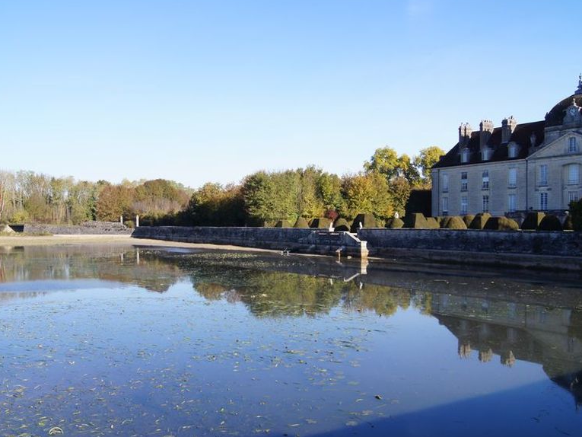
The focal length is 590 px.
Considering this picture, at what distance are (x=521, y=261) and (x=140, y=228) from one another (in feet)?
153

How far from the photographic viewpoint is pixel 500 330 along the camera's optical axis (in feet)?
38.6

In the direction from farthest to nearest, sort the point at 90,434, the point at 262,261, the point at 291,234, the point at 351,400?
the point at 291,234 > the point at 262,261 > the point at 351,400 > the point at 90,434

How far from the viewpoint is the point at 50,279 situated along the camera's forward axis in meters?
20.4

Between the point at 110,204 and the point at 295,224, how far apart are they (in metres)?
40.4

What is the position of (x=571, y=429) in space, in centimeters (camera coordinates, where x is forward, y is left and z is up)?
(634, -302, -226)

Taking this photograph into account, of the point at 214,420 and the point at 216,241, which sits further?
the point at 216,241

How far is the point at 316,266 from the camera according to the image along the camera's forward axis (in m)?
28.3

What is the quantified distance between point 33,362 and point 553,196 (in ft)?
138

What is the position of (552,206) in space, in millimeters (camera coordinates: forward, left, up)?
(43525, -19164, 847)

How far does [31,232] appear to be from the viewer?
63.0m

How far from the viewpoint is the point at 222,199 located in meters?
53.9

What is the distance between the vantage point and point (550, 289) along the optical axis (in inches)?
732

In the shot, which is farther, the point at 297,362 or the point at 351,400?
the point at 297,362

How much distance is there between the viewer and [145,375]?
8084 millimetres

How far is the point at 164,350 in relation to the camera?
9.57m

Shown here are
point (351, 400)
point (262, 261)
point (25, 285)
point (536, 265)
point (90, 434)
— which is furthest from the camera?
point (262, 261)

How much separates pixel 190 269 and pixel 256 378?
1772 centimetres

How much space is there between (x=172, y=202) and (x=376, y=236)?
4804 cm

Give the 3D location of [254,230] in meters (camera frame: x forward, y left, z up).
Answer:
(45.02, 2.82, -0.92)

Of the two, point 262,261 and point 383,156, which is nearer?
point 262,261

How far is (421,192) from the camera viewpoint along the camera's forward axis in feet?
180

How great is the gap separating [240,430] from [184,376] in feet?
7.11
